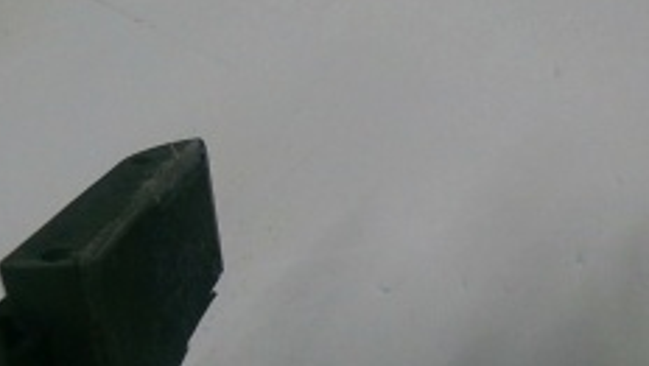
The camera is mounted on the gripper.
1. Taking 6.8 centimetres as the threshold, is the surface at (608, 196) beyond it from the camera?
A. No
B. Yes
B.
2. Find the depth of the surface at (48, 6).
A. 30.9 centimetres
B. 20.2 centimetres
A.
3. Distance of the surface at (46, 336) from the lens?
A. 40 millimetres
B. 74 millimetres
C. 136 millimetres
B.
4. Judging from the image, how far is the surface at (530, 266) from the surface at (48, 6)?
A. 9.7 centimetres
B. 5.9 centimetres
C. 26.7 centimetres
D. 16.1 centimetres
C.
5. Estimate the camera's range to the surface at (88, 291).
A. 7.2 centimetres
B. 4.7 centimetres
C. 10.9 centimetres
A.
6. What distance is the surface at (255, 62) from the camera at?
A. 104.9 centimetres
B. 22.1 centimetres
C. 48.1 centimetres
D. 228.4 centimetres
B.
